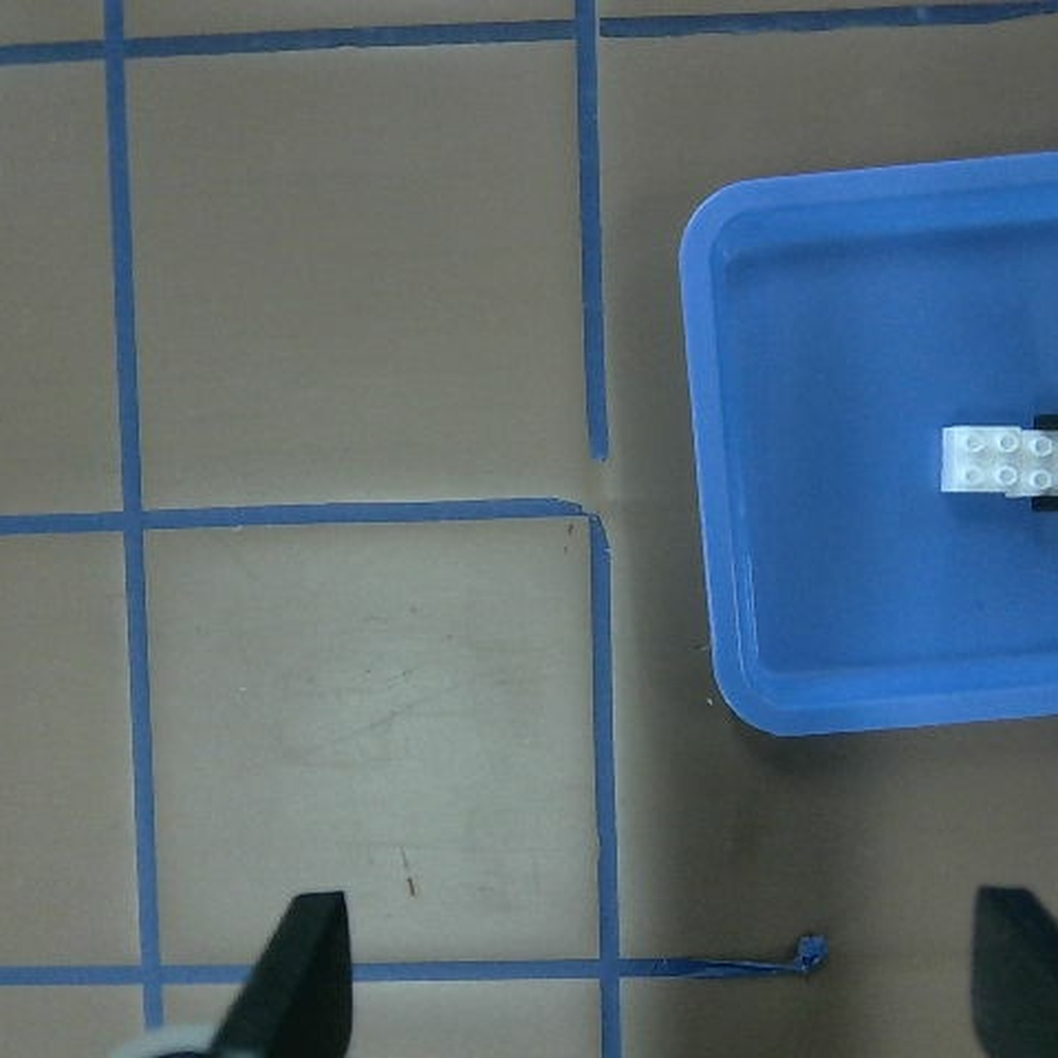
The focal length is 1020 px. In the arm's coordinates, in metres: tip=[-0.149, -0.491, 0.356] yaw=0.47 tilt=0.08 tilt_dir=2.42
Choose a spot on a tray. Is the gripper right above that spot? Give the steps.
Tray: pixel (937, 702)
Spot straight below the gripper: (634, 622)
Error right in the picture: about 0.145 m
Error up in the picture: about -0.037 m
Picture right, in the arm's axes = (cos(yaw), sin(yaw)) = (cos(0.47), sin(0.47)) = (0.892, 0.453)
Picture up, in the arm's axes = (-sin(yaw), cos(yaw)) = (-0.453, 0.892)
Move = error right * picture right + error up * picture up = 0.145 * (0.892, 0.453) + (-0.037) * (-0.453, 0.892) = (0.146, 0.033) m
New position = tip + move = (-0.149, -0.491) + (0.146, 0.033) = (-0.003, -0.458) m
Distance to move = sqrt(0.146^2 + 0.033^2) = 0.150 m
Lined up (within 0.02 m)? 0.150 >= 0.02, so no
